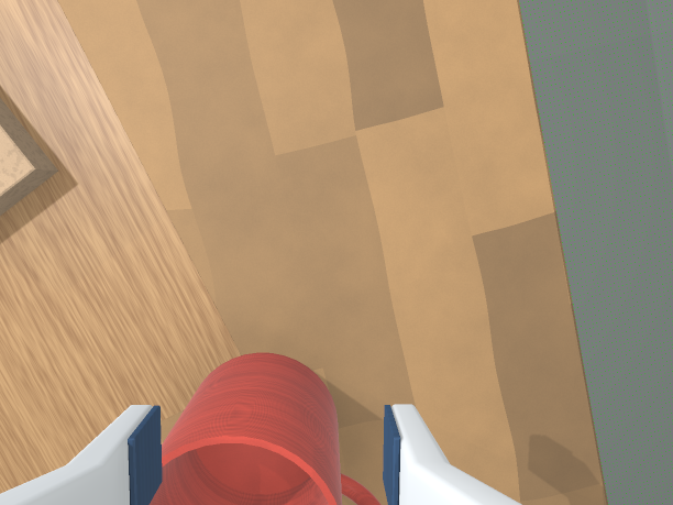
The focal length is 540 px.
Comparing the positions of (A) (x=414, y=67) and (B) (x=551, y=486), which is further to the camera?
(B) (x=551, y=486)

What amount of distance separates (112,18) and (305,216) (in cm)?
15.2

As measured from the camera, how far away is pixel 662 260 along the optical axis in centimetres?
120.7

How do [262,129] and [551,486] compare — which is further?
[551,486]

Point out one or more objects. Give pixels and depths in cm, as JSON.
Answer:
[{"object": "mug", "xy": [254, 475], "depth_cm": 32.7}]

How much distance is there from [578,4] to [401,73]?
1.05 meters

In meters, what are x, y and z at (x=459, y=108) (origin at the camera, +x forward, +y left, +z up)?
(0.309, -0.070, 0.082)

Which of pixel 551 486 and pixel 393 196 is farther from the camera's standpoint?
pixel 551 486

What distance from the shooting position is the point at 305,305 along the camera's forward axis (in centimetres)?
32.0

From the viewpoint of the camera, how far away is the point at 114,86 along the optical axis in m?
0.30

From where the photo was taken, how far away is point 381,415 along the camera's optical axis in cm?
32.9

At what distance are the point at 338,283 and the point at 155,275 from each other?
0.11m

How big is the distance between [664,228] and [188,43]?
1213 millimetres

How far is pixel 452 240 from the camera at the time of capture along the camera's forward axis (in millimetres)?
317

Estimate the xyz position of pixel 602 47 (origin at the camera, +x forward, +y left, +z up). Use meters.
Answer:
(1.153, -0.568, 0.437)

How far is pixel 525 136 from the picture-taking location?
0.31 meters

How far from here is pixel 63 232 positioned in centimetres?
31.2

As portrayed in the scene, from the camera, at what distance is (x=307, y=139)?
309 millimetres
